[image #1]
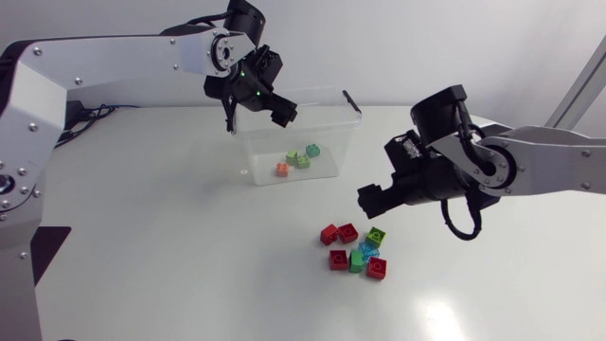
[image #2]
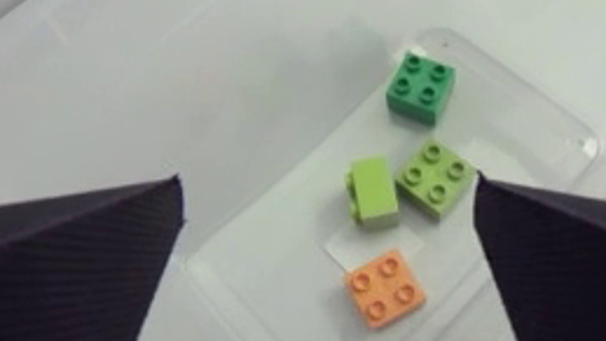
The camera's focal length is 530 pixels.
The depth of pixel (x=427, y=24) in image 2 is 0.327 m.
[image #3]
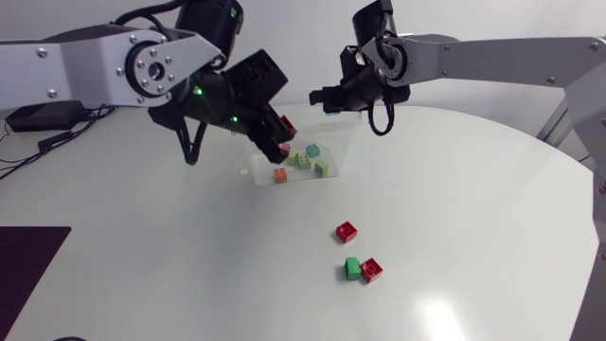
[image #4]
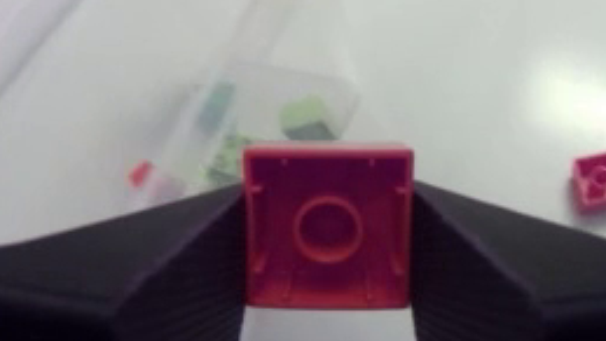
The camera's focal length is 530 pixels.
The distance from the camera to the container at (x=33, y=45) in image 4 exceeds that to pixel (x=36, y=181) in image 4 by 0.093 m.
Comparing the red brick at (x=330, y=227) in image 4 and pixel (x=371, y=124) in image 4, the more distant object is pixel (x=371, y=124) in image 4.
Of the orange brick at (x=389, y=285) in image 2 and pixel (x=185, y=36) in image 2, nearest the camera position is pixel (x=185, y=36) in image 2.
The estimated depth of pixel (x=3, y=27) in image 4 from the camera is 0.526 m.
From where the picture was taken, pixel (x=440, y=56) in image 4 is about 0.385 m away.
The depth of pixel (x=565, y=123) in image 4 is 0.329 m.
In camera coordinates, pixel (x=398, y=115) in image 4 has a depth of 0.377 m.
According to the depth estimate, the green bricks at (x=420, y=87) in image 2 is 0.297 m from the camera.
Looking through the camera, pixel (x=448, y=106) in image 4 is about 0.367 m away.
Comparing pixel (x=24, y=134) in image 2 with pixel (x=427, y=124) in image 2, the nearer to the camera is pixel (x=24, y=134) in image 2.
